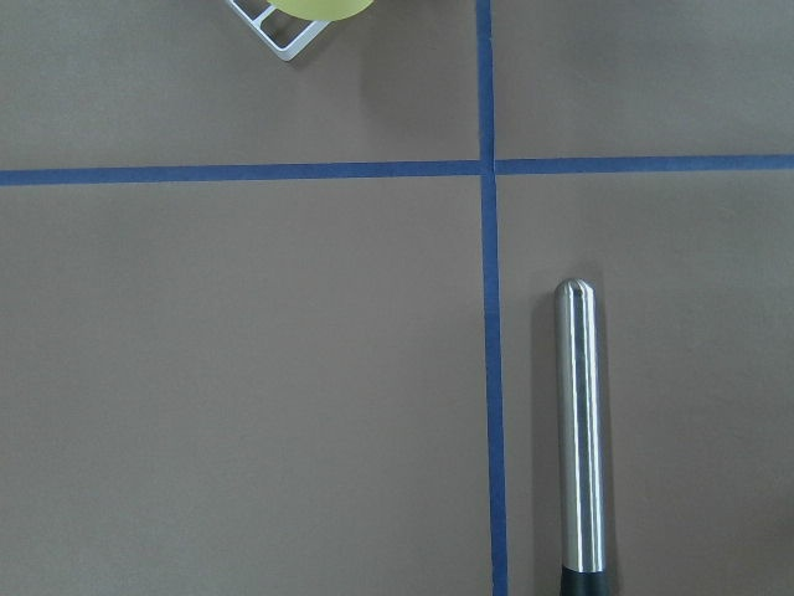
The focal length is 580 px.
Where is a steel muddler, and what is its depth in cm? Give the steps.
Pixel: (578, 436)
Opposite edges: (559, 438), (601, 437)
Size in the image = sqrt((601 - 559)**2 + (438 - 437)**2) = 42 px
True size ~ 2.5 cm
Distance = focal length * true size / size in the image = 580 * 2.5 / 42 = 34.5 cm
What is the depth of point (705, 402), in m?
0.37
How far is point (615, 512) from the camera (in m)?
0.36
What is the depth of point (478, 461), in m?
0.36
